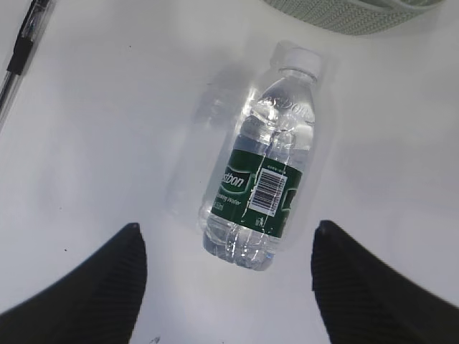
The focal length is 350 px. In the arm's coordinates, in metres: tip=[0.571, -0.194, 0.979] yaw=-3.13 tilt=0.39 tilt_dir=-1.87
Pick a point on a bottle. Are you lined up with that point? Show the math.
Bottle: at (261, 186)
Spot straight below the gripper: (197, 175)
Gap right in the picture: about 0.043 m
Gap up in the picture: about -0.003 m
Picture right, in the arm's axes = (cos(yaw), sin(yaw)) = (cos(-3.13), sin(-3.13)) = (-1.000, -0.012)
Picture up, in the arm's axes = (-sin(yaw), cos(yaw)) = (0.012, -1.000)
Move = gap right * picture right + gap up * picture up = 0.043 * (-1.000, -0.012) + (-0.003) * (0.012, -1.000) = (-0.043, 0.002) m
Target = tip + move = (0.571, -0.194) + (-0.043, 0.002) = (0.528, -0.192) m
Length of the move = sqrt((-0.043)^2 + 0.002^2) = 0.043 m
Lined up (within 0.02 m)? 0.043 >= 0.02, so no
